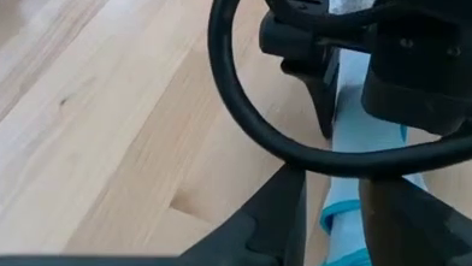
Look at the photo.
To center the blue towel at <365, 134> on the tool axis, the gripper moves 4 cm to the right and 4 cm down.
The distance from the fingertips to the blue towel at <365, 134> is 15 cm.
